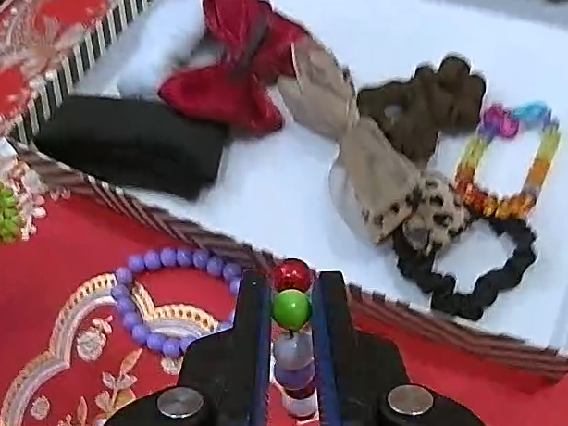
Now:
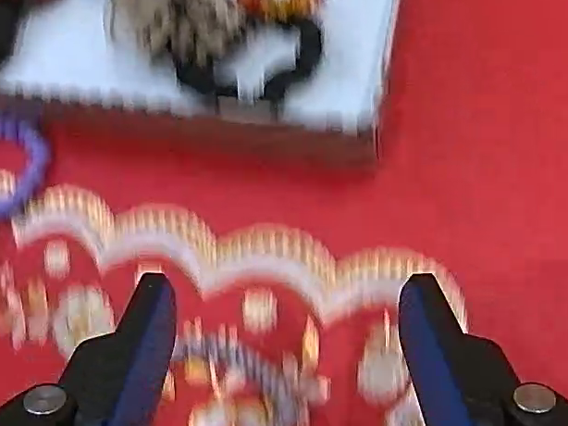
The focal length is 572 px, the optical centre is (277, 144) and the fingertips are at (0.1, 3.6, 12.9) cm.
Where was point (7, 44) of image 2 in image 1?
[212, 172]
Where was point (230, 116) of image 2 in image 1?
[448, 315]
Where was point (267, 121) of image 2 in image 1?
[482, 327]
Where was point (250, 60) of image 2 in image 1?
[465, 255]
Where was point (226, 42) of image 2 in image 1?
[449, 236]
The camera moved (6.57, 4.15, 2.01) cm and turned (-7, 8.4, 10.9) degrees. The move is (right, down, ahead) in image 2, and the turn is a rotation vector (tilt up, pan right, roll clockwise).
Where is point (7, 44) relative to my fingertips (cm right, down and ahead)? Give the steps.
Match in image 1: (212, 172)
Lens distortion: too large to triangulate
Depth ≈ 27.9 cm
Right of the camera ≈ -14.5 cm
Down from the camera ≈ -5.3 cm
Offset = (right, down, depth) − fingertips = (-14.5, -5.3, 27.9) − (0.1, 3.6, 12.9) = (-14.6, -8.9, 15.0) cm
If I closed now, would that point be between the fingertips? no
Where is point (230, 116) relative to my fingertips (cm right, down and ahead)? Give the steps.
Match in image 1: (448, 315)
Lens distortion: too large to triangulate
Depth ≈ 19.6 cm
Right of the camera = (x − centre x) × depth / focal length = (230 − 277) × 19.6 / 572 = -1.6 cm
Down from the camera = (y − centre y) × depth / focal length = (116 − 144) × 19.6 / 572 = -1.0 cm
Offset = (right, down, depth) − fingertips = (-1.6, -1.0, 19.6) − (0.1, 3.6, 12.9) = (-1.7, -4.6, 6.7) cm
If I closed now, would that point be between the fingertips? no
